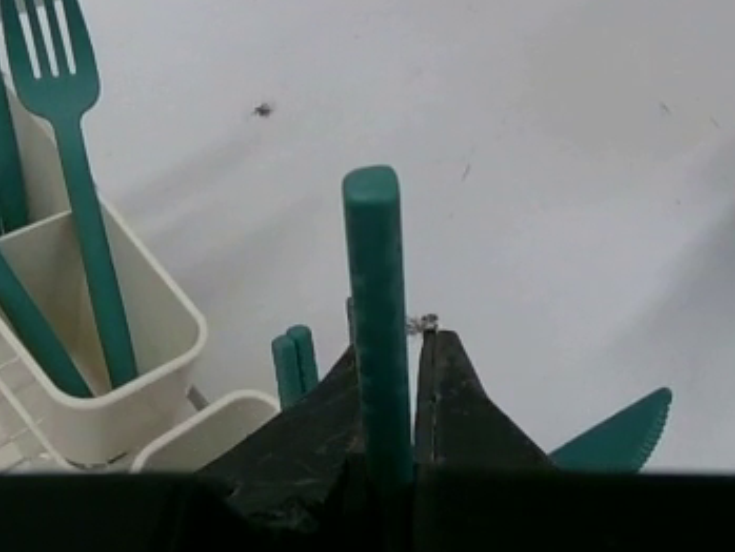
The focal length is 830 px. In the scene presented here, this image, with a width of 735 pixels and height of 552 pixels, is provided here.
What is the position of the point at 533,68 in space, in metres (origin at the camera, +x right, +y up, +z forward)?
(0.117, 0.145, 0.567)

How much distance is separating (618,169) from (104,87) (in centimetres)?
32.4

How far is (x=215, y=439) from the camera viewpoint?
23.0 cm

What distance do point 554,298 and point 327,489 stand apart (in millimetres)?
411

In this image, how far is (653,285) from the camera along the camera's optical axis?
1.594 ft

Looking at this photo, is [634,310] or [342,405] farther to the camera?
[634,310]

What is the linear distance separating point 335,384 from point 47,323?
168 mm

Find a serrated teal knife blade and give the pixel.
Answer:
(622, 432)

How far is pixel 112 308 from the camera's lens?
26.6 cm

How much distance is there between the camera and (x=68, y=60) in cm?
25.1

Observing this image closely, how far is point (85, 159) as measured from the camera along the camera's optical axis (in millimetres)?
252

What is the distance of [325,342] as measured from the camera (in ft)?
1.44

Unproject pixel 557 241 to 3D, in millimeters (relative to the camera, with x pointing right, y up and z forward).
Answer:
(115, 21, 493)

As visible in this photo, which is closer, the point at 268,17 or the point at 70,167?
the point at 70,167

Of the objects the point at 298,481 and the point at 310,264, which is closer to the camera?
the point at 298,481

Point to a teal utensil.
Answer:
(375, 268)

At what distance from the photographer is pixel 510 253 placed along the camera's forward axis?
0.48 metres

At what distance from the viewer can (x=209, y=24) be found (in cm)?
54.4

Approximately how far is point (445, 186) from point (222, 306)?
0.506 feet
